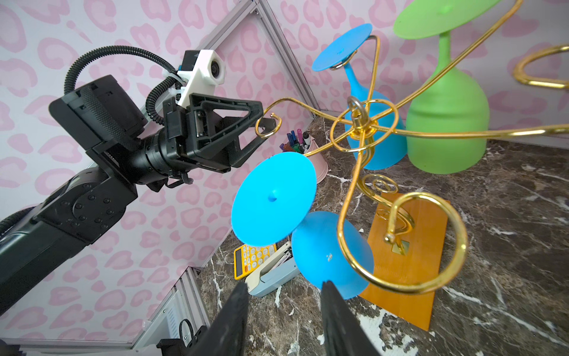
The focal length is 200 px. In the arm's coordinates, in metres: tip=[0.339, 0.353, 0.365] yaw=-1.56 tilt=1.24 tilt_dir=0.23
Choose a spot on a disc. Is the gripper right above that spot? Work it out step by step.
Disc: at (275, 195)
Going straight down, the gripper lands at: (400, 344)
Error right in the picture ≈ -0.016 m
Error up in the picture ≈ 0.068 m
Picture right, in the arm's axes = (cos(yaw), sin(yaw)) = (cos(-1.56), sin(-1.56)) = (0.011, -1.000)
Picture up, in the arm's axes = (-sin(yaw), cos(yaw)) = (1.000, 0.011)
Move = error right × picture right + error up × picture up = -0.016 × (0.011, -1.000) + 0.068 × (1.000, 0.011) = (0.068, 0.017) m
Target = tip + move = (0.339, 0.353) + (0.068, 0.017) = (0.407, 0.370) m
Distance to move = √(0.068² + 0.017²) = 0.070 m
Lined up (within 0.02 m)? 0.070 ≥ 0.02, so no
